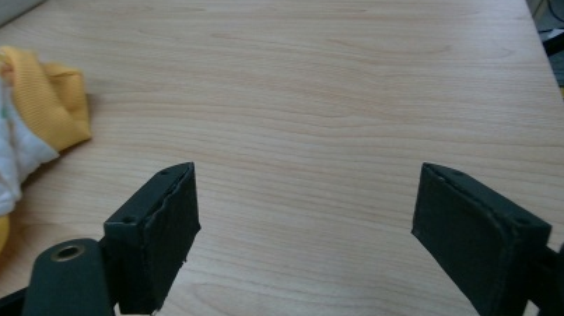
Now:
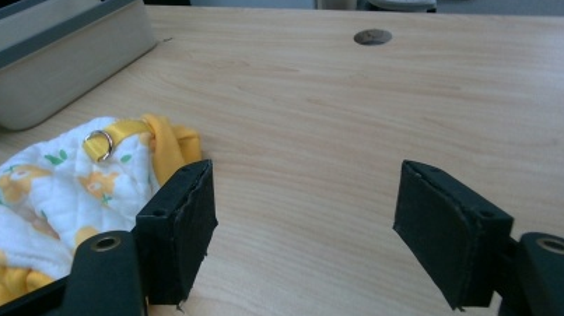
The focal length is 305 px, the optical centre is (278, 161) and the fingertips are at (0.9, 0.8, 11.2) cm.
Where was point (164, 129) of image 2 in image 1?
[27, 62]
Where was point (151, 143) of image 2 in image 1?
[7, 75]
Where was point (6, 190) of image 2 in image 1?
out of view
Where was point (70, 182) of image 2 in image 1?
out of view
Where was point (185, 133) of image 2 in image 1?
[61, 70]
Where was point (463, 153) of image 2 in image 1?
[364, 65]
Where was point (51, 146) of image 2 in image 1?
out of view
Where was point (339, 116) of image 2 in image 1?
[243, 46]
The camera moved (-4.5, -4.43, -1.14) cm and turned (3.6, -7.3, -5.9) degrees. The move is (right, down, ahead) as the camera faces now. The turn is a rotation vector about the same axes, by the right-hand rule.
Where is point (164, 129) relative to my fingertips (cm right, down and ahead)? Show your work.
Same point in image 1: (27, 62)
Lens distortion: small
Corrected for the turn = (27, 62) rotated by (-3.6, 7.3, 5.9) degrees = (99, 70)
Parallax in x = 99 − 164 = -65 px
Pixels from centre = 99 − 278 = -179 px
Depth = (focal length × move right − pixels from centre × move ahead) / parallax = (305 × (-4.5) − (-179) × (-1.14)) / (-65) = (-1372.5 − 204.06) / (-65) = -1576.56 / (-65) = 24.3 cm
Right of the camera = (x − centre x) × depth / focal length = (164 − 278) × 24.3 / 305 = -9.1 cm
Down from the camera = (y − centre y) × depth / focal length = (129 − 161) × 24.3 / 305 = -2.5 cm
Offset = (right, down, depth) − fingertips = (-9.1, -2.5, 24.3) − (0.9, 0.8, 11.2) = (-10.0, -3.3, 13.1) cm
If I closed now, would that point be between the fingertips? no
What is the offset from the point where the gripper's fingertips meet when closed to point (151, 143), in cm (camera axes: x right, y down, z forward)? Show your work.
Same point in image 1: (7, 75)
Lens distortion: small
Corrected for the turn = (7, 75) rotated by (-3.6, 7.3, 5.9) degrees = (81, 80)
Parallax in x = 81 − 151 = -70 px
Pixels from centre = 81 − 278 = -197 px
Depth = (focal length × move right − pixels from centre × move ahead) / parallax = (305 × (-4.5) − (-197) × (-1.14)) / (-70) = (-1372.5 − 224.58) / (-70) = -1597.08 / (-70) = 22.8 cm
Right of the camera = (x − centre x) × depth / focal length = (151 − 278) × 22.8 / 305 = -9.5 cm
Down from the camera = (y − centre y) × depth / focal length = (143 − 161) × 22.8 / 305 = -1.3 cm
Offset = (right, down, depth) − fingertips = (-9.5, -1.3, 22.8) − (0.9, 0.8, 11.2) = (-10.4, -2.1, 11.6) cm
If I closed now, would that point be between the fingertips? no
